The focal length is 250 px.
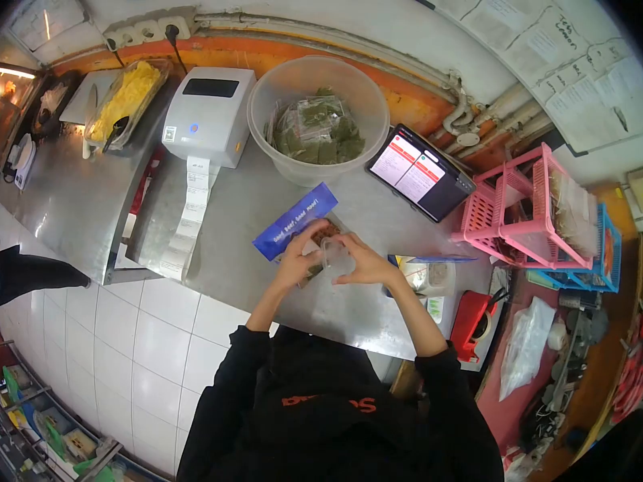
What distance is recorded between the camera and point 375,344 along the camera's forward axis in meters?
0.589

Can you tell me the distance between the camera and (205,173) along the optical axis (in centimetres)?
52.2

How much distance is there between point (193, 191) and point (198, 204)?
1.44 inches

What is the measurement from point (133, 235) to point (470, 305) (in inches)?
39.11

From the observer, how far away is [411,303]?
0.405m

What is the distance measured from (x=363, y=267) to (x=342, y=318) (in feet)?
0.678

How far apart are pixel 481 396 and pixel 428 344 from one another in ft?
1.743

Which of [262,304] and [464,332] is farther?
[464,332]

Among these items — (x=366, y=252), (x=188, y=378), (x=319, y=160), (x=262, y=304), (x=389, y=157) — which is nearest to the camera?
(x=262, y=304)

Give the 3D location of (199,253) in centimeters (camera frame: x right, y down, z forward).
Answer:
(-30.2, 2.9, 56.1)

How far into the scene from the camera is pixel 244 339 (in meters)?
0.372

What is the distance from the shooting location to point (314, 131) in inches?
20.57

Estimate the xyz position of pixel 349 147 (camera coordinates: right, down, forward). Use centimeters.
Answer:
(6.4, -21.1, 53.1)

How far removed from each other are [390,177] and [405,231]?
0.480ft

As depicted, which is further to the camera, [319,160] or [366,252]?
[319,160]

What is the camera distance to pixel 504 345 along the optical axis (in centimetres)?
59.4

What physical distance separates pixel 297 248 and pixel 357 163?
0.177 m

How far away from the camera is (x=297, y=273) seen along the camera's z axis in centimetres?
41.2

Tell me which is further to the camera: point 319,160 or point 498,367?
point 498,367

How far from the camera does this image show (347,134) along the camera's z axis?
550mm

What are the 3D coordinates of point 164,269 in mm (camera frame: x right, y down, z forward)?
(-371, 66, 498)

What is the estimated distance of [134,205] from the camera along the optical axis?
695 mm

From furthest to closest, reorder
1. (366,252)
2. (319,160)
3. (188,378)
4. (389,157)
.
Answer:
1. (188,378)
2. (389,157)
3. (319,160)
4. (366,252)
